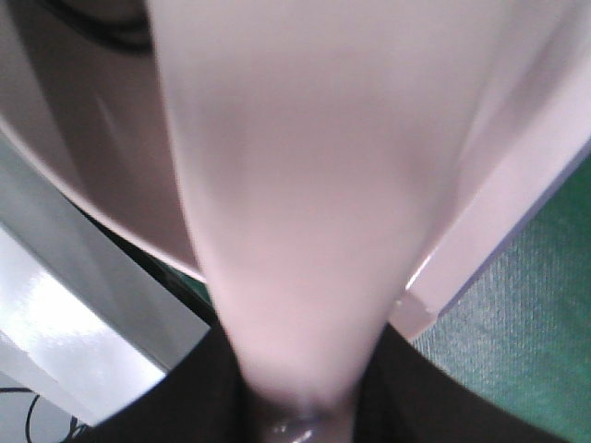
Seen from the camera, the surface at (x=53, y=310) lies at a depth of 0.185 m.
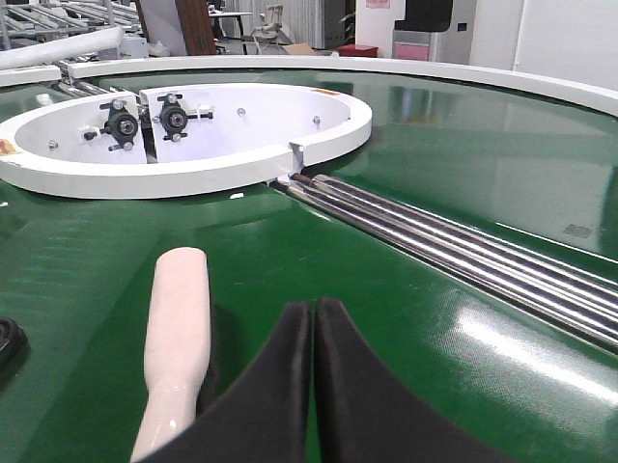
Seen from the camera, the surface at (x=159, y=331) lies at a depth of 0.285 m.
